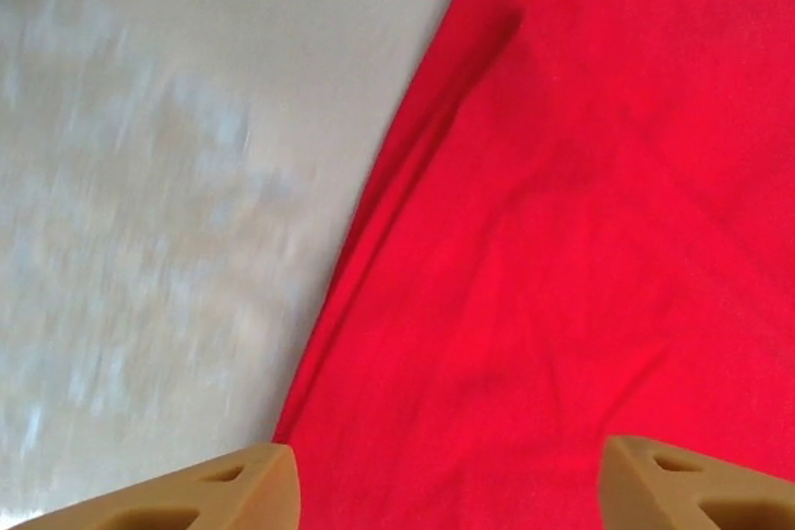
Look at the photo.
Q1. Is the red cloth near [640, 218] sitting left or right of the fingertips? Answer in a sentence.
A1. Relative to the gripper, the red cloth near [640, 218] is on the right.

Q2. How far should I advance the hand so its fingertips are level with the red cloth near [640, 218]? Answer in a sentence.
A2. Along the tool axis, the red cloth near [640, 218] sits beyond the tool tip by 0.119 metres.

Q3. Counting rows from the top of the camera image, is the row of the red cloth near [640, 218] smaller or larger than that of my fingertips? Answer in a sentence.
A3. The row number is smaller for the red cloth near [640, 218].

